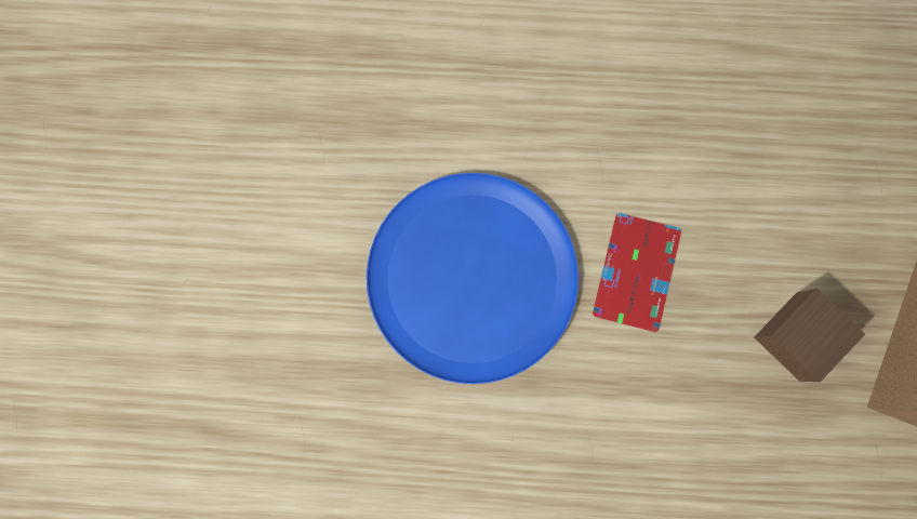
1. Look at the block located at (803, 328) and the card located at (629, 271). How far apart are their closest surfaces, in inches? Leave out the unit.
3
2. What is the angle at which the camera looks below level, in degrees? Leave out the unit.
83
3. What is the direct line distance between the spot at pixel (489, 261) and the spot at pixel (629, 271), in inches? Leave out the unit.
4
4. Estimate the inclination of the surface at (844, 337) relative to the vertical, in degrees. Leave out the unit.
90
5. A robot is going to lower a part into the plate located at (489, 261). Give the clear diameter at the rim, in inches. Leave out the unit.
6
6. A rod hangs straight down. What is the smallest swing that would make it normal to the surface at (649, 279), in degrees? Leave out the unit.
0
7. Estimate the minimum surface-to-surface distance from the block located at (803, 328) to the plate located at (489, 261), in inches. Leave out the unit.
6
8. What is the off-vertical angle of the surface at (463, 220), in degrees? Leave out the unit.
90
